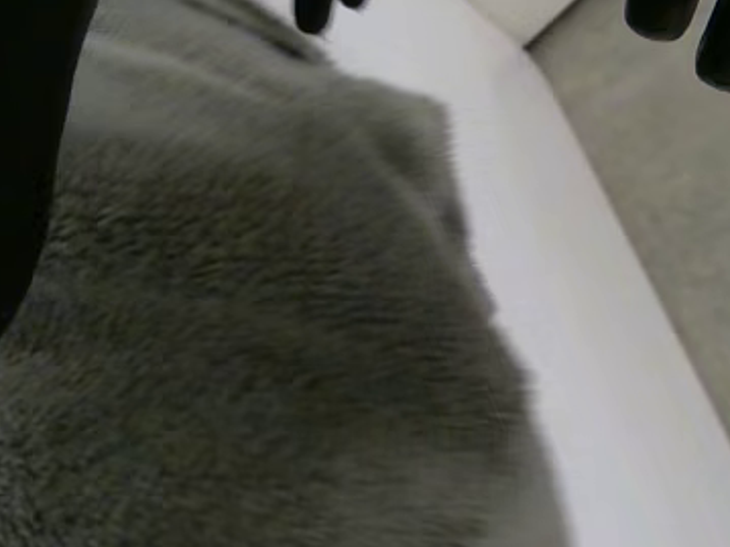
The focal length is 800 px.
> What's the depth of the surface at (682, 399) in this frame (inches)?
Approx. 21.5 inches
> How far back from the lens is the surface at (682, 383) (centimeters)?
Approx. 56.7 centimeters
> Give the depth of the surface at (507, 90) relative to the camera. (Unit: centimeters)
Approx. 70.6 centimeters
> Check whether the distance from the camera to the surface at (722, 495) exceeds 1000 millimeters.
Nope
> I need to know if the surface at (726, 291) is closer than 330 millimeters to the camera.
Nope
